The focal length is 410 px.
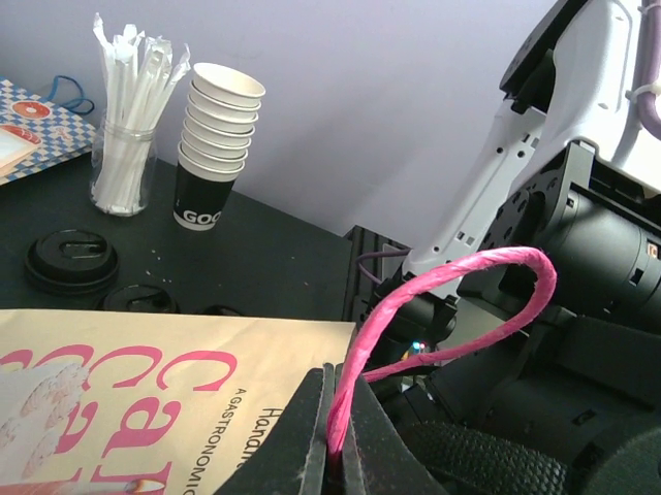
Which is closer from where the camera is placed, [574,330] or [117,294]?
[574,330]

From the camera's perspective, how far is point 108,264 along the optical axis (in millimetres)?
439

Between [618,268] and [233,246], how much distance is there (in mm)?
499

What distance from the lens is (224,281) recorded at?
0.527 metres

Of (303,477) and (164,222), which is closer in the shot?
(303,477)

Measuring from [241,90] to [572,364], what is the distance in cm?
48.8

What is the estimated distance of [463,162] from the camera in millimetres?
694

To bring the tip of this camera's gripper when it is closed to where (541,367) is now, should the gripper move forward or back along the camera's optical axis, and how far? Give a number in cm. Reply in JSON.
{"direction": "forward", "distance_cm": 4.2}

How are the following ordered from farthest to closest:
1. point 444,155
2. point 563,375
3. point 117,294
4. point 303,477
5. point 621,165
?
point 444,155 > point 117,294 > point 621,165 > point 563,375 > point 303,477

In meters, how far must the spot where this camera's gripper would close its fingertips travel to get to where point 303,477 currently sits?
0.044

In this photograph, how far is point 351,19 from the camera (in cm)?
59.7

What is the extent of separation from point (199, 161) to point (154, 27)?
28.9cm

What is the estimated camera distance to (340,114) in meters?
0.673

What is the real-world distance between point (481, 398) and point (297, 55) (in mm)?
607

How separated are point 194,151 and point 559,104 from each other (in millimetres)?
406

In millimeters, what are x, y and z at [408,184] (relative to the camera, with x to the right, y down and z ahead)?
(137, -118, 727)

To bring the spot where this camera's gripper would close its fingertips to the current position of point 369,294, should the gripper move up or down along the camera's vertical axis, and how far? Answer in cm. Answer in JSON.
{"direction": "down", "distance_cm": 3.6}

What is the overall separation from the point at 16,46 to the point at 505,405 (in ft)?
2.891

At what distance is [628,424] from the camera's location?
93 mm

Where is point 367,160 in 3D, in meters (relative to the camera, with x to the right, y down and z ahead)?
(0.061, -0.157, 0.711)

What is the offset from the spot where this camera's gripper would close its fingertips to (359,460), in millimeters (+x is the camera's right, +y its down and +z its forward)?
(3, -4, -40)

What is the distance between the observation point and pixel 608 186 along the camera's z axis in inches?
6.92

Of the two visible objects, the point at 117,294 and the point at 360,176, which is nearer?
the point at 117,294

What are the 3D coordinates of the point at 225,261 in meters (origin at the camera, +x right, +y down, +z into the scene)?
(-0.146, 0.016, 0.557)

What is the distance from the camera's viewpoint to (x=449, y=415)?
0.160 m

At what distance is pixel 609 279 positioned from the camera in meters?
0.157

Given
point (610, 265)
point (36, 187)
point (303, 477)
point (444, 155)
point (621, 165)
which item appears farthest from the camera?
point (444, 155)
